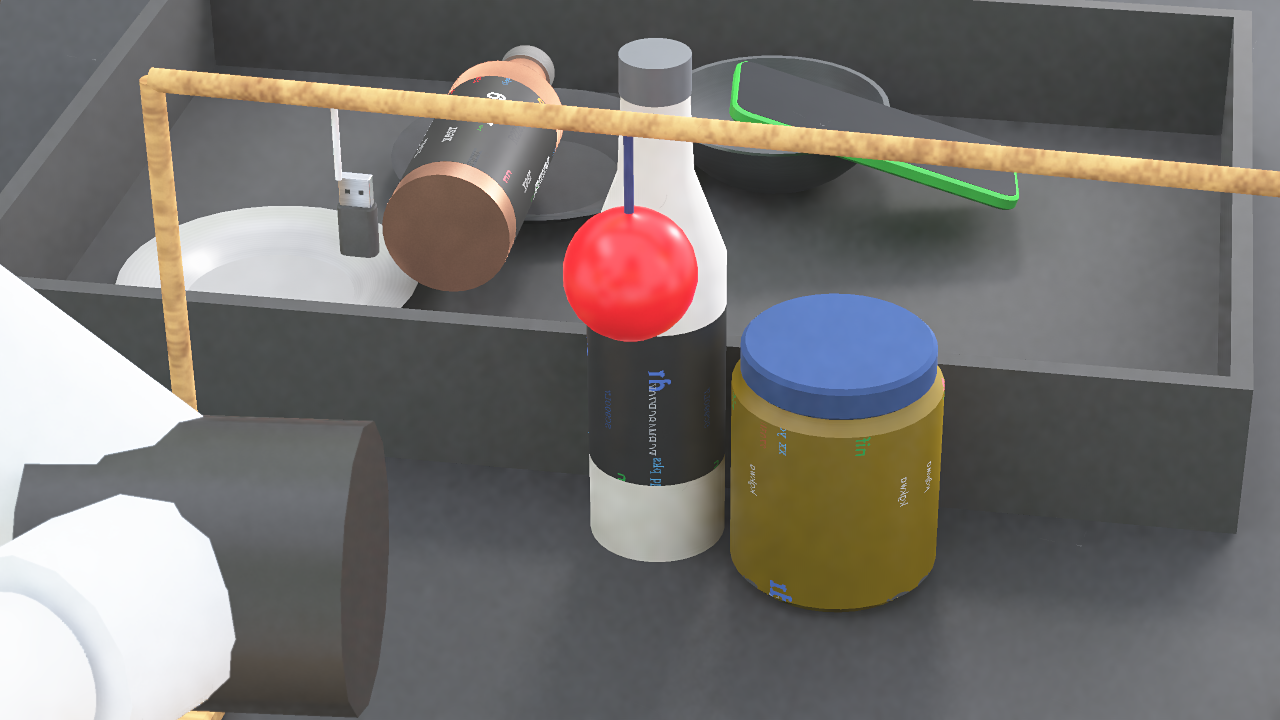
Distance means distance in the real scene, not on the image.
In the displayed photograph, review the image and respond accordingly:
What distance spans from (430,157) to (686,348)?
10.02 inches

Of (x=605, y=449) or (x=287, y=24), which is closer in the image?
(x=605, y=449)

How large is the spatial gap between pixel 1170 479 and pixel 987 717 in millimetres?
166

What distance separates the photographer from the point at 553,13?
5.473 feet

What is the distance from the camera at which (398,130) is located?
1.648 metres

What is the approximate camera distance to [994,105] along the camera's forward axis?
1650 mm

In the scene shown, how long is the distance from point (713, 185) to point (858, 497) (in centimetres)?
40.1

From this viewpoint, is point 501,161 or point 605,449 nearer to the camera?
point 605,449

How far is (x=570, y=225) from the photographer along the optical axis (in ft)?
5.088

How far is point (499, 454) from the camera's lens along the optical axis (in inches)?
53.28

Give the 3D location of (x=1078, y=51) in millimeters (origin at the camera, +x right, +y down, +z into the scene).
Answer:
(242, -170, 1624)

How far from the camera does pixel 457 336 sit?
1324mm

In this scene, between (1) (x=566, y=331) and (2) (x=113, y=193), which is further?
(2) (x=113, y=193)

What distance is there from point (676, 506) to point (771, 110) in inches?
11.71

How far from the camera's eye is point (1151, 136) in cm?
163.5

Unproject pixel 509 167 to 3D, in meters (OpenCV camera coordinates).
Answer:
(-0.064, -0.095, 1.451)

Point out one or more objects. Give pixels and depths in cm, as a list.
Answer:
- phone (860, 114): 153.3 cm
- jar (836, 452): 120.9 cm

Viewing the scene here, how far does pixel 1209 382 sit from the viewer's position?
4.175 ft
